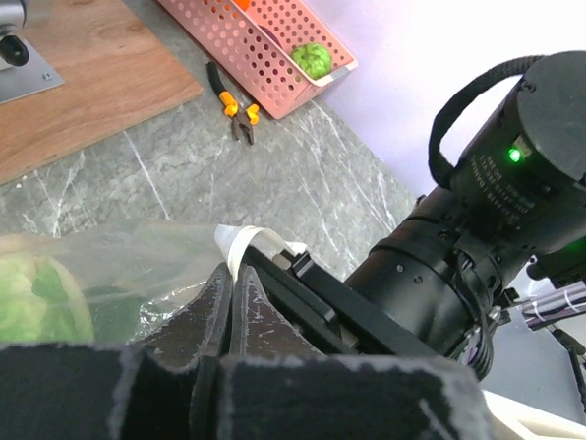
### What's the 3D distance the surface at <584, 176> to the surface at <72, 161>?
15.6 inches

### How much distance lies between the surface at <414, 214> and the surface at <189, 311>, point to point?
5.8 inches

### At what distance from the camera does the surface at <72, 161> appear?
15.3 inches

